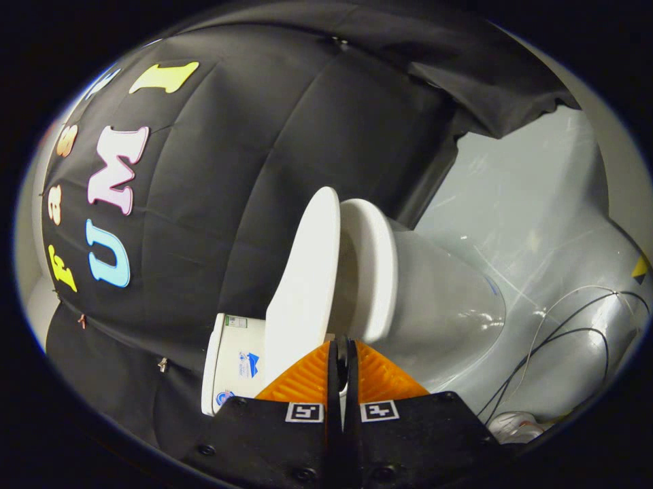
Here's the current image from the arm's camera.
Distance of point (354, 96) from camera < 14 inches? Return a boolean.
false
From where the camera sits, does point (411, 112) lie nearer than point (511, 256)? Return a boolean.
false
Please tell me the depth of the white tank near (233, 371) as seen from the camera. Report lengths in inches. Number only.
15.8
the depth at the glossy grey floor near (512, 203) in inches? Number only.
18.0
Please estimate how far the glossy grey floor near (512, 203) lies from the white tank near (233, 371). Report lengths in inches. Number only.
34.6
Say the depth of point (220, 104). Report lengths in inches. Number only.
19.4
distance from camera to point (464, 217) in inches? Number only.
23.2
